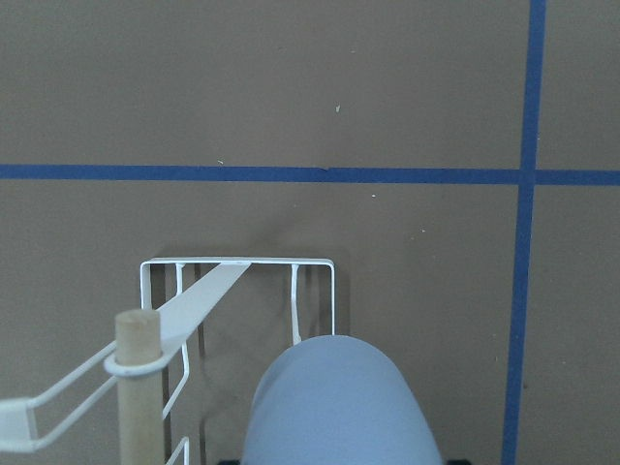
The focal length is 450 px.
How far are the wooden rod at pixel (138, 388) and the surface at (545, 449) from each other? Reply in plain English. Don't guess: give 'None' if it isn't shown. About 30.6 cm apart.
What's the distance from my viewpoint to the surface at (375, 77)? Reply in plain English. The camera is 30.0 cm from the surface at (375, 77).
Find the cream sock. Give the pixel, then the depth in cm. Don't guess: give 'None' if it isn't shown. None
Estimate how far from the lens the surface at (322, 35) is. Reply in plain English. 29.8 cm.
